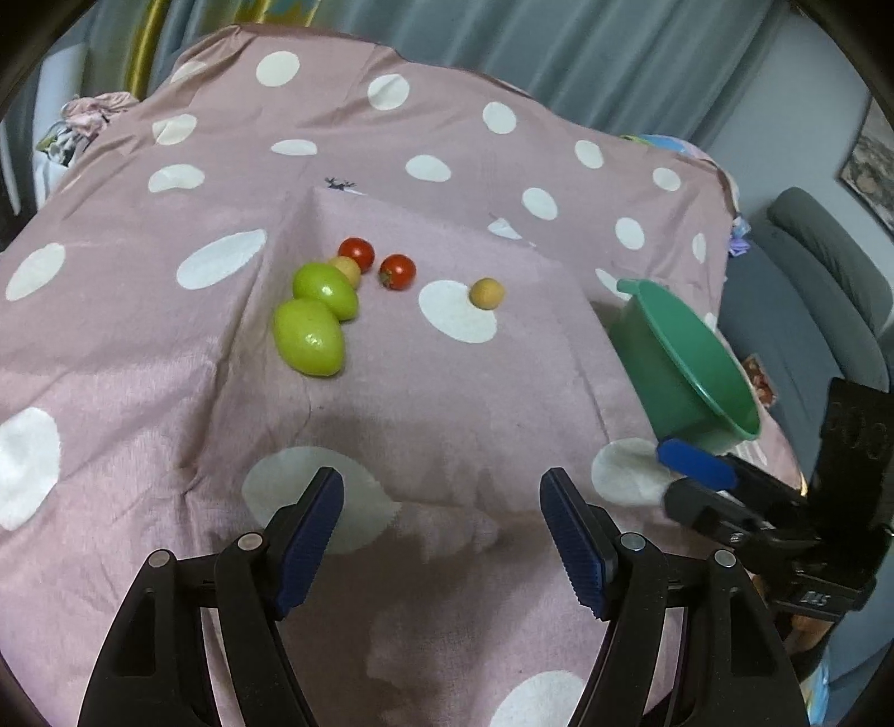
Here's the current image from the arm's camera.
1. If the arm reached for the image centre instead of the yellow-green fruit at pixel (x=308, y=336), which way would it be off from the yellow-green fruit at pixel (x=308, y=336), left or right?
right
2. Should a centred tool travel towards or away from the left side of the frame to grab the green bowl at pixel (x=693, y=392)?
away from
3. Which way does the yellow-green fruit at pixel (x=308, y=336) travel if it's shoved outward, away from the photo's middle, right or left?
left
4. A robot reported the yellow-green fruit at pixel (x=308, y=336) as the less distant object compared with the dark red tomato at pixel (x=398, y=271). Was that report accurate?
yes
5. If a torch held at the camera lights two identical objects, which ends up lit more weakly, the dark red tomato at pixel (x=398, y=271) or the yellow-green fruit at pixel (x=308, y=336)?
the dark red tomato
